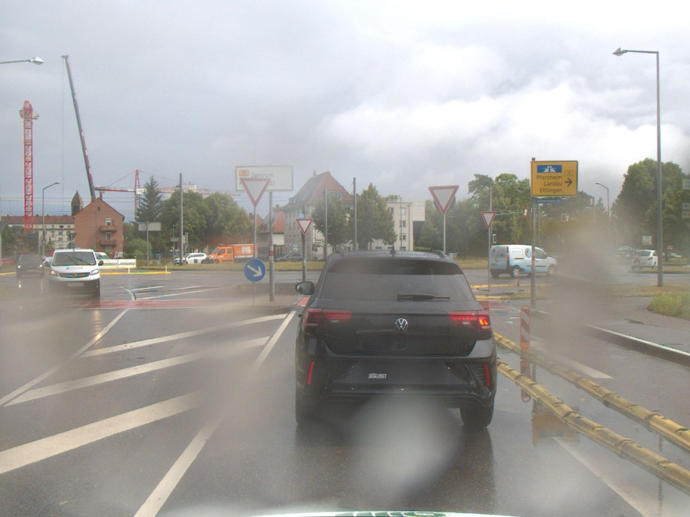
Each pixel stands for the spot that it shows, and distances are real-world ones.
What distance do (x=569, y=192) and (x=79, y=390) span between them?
17.8m

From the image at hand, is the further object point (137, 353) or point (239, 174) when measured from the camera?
point (239, 174)

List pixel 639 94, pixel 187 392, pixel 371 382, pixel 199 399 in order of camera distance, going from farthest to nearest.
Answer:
pixel 639 94
pixel 187 392
pixel 199 399
pixel 371 382

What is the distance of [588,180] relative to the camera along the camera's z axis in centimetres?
2210

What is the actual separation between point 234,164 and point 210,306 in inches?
171

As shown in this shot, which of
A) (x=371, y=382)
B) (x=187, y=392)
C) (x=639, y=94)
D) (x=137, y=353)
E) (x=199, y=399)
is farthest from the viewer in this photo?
(x=639, y=94)

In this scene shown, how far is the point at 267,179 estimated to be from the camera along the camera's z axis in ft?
72.8

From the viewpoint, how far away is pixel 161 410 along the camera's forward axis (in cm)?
686

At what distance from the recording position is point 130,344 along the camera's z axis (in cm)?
1239

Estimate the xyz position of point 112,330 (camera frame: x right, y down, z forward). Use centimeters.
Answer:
(-496, 147, 1495)

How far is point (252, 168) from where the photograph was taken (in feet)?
72.8

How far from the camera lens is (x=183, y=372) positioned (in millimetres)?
9021

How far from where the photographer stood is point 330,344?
5638mm

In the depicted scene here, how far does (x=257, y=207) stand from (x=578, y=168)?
10.7 meters

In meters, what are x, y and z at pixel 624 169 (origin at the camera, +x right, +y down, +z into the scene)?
(8.68, -2.64, 21.52)

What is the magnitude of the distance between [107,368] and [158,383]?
172 centimetres

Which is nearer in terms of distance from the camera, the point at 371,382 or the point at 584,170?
the point at 371,382

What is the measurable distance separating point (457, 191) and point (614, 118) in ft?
22.6

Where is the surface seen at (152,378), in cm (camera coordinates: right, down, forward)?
(-245, 146, 889)

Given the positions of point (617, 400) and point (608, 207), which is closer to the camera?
point (617, 400)

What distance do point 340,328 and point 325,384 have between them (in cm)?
46

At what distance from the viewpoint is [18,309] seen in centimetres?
2217

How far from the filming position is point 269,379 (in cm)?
565
